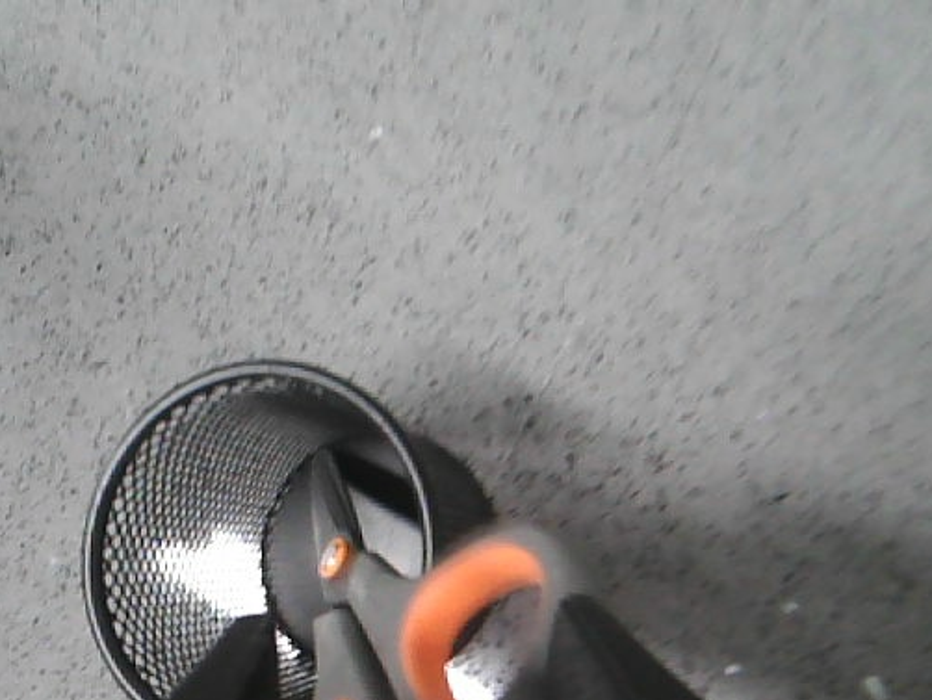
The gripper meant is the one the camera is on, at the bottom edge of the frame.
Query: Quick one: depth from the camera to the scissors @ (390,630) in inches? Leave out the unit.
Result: 6.2
